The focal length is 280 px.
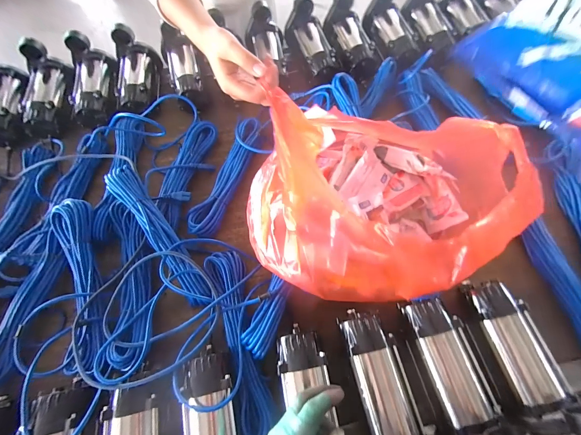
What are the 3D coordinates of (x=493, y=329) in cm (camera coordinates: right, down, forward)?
(37.2, 20.4, 50.4)

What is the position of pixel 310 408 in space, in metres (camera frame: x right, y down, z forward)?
(0.024, 0.224, 0.324)

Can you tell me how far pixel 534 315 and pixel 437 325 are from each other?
276mm

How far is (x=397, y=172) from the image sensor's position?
1.956 feet

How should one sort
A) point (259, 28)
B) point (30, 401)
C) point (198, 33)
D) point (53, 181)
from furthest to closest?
point (259, 28) > point (53, 181) > point (30, 401) > point (198, 33)

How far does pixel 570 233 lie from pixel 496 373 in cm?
38.3

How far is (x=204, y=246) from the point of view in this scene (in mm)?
589

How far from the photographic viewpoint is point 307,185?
1.300ft

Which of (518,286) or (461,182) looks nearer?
(461,182)

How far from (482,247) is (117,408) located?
2.110 feet

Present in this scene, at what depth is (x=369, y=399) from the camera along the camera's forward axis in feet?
1.501

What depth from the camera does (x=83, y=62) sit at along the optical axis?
767 mm

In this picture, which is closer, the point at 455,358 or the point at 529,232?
the point at 455,358

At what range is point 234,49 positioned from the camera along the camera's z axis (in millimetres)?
335

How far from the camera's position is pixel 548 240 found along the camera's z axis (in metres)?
0.596

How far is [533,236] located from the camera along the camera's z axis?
0.612 meters

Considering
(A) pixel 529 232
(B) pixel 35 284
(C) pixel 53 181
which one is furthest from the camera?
(C) pixel 53 181

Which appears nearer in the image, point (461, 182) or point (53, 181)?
point (461, 182)

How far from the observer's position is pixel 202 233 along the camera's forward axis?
0.611 m

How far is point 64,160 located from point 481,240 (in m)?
0.930

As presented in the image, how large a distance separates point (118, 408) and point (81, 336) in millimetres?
158

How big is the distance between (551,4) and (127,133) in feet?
2.653

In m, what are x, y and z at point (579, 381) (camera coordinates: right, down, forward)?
(0.557, 0.317, 0.531)
